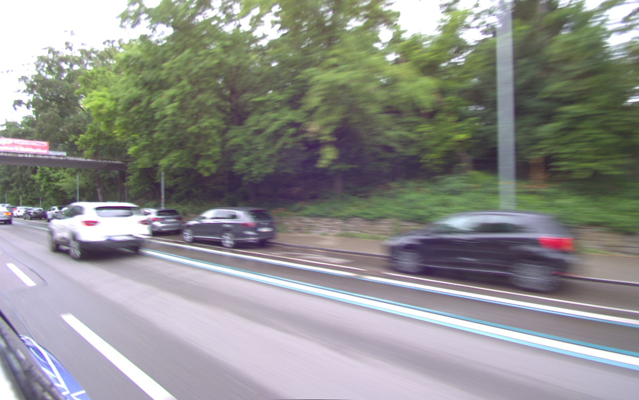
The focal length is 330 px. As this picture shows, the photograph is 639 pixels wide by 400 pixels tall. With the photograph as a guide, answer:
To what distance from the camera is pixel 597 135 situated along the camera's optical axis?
11032 millimetres

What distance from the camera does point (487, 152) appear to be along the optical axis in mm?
14574

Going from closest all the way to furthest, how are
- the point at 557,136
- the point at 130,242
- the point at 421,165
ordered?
the point at 130,242 → the point at 557,136 → the point at 421,165

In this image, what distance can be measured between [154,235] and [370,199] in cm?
1025

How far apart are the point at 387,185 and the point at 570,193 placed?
27.0ft

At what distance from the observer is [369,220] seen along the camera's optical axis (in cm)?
1428

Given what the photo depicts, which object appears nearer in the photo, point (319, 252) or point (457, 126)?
point (319, 252)

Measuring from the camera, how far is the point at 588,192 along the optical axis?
1131 centimetres

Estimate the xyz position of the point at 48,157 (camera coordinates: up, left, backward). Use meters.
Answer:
(3.21, 21.36, -26.64)

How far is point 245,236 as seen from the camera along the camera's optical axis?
11585mm

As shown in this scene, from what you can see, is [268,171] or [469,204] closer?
[469,204]

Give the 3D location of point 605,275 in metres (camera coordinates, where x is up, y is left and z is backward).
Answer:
(-1.56, -6.13, -6.99)

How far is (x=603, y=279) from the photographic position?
22.2 ft

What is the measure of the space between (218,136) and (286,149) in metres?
3.81

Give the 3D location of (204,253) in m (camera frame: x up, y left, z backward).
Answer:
(-1.83, 3.82, -11.49)

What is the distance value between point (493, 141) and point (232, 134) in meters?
12.0

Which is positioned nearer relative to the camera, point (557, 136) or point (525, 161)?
point (557, 136)

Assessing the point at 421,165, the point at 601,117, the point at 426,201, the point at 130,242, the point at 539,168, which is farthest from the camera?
the point at 421,165

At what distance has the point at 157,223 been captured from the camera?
9372 millimetres

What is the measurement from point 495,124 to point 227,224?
470 inches

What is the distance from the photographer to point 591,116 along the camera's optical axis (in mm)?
10860

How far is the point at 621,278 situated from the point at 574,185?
5.97 meters

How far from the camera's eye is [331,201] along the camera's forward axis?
17560 mm
